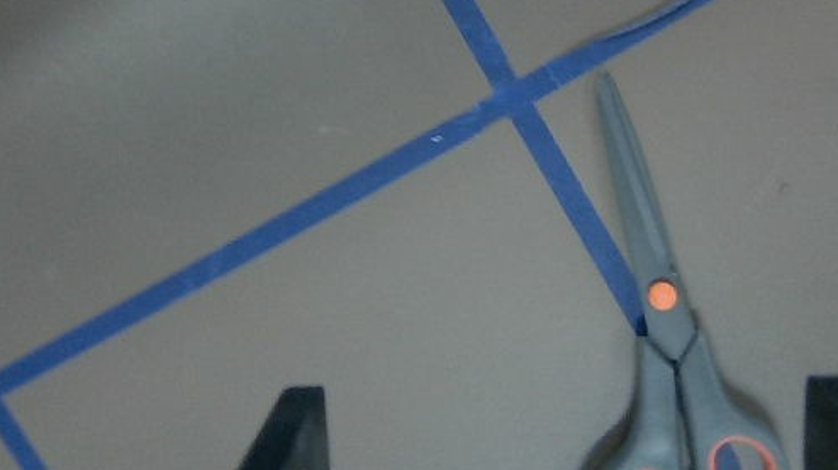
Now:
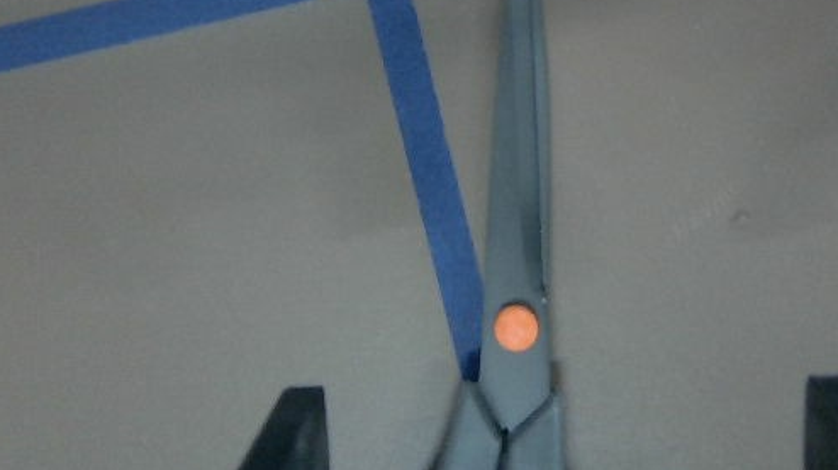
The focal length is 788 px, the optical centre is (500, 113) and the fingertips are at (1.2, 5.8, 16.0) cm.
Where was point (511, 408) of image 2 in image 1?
[673, 345]
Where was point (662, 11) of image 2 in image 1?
[696, 78]
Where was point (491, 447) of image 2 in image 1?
[668, 373]
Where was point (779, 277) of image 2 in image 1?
[819, 218]
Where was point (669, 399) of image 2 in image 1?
[772, 313]
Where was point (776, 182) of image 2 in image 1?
[800, 160]
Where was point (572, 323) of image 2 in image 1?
[696, 282]
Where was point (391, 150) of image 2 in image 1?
[552, 208]
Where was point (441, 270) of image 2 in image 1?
[604, 271]
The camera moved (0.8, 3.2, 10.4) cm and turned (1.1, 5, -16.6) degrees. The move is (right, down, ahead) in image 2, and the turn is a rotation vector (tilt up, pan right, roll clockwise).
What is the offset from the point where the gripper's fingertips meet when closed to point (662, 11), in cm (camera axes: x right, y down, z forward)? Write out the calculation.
Same point in image 1: (696, 78)
Lens distortion: small
Without the rotation = (696, 78) rotated by (-1.1, -5, 16.6) degrees = (625, 140)
Shift in y = 140 − 11 = 129 px
Pixels from centre = 140 − 113 = 27 px
Depth = (focal length × move down − pixels from centre × move ahead) / shift = (788 × 3.2 − 27 × 10.4) / 129 = (2521.6 − 280.8) / 129 = 2240.8 / 129 = 17.4 cm
Right of the camera = (x − centre x) × depth / focal length = (662 − 500) × 17.4 / 788 = 3.6 cm
Down from the camera = (y − centre y) × depth / focal length = (11 − 113) × 17.4 / 788 = -2.3 cm
Offset = (right, down, depth) − fingertips = (3.6, -2.3, 17.4) − (1.2, 5.8, 16.0) = (2.4, -8.1, 1.4) cm
Between the fingers? no
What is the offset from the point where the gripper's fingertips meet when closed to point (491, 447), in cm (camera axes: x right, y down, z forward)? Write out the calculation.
Same point in image 1: (668, 373)
Lens distortion: small
Without the rotation = (668, 373) rotated by (-1.1, -5, 16.6) degrees = (516, 414)
Shift in y = 414 − 447 = -33 px
Pixels from centre = 414 − 113 = 301 px
Depth = (focal length × move down − pixels from centre × move ahead) / shift = (788 × 3.2 − 301 × 10.4) / (-33) = (2521.6 − 3130.4) / (-33) = -608.8 / (-33) = 18.4 cm
Right of the camera = (x − centre x) × depth / focal length = (491 − 500) × 18.4 / 788 = -0.2 cm
Down from the camera = (y − centre y) × depth / focal length = (447 − 113) × 18.4 / 788 = 7.8 cm
Offset = (right, down, depth) − fingertips = (-0.2, 7.8, 18.4) − (1.2, 5.8, 16.0) = (-1.4, 2.0, 2.4) cm
Between the fingers? no
